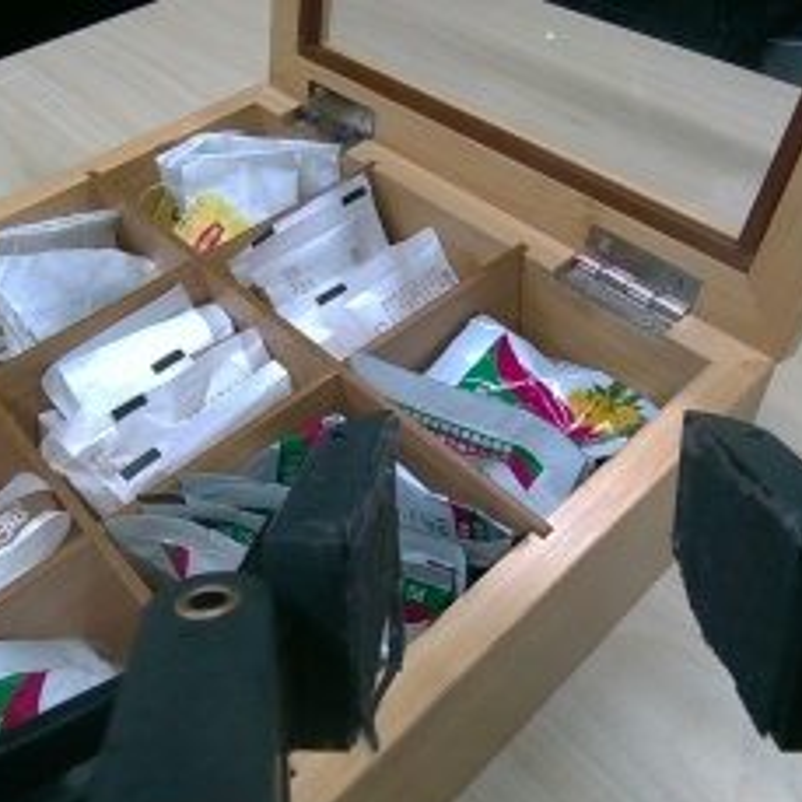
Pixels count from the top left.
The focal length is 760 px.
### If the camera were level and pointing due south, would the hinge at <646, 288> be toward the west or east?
west

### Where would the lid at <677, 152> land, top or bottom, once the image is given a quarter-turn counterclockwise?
top

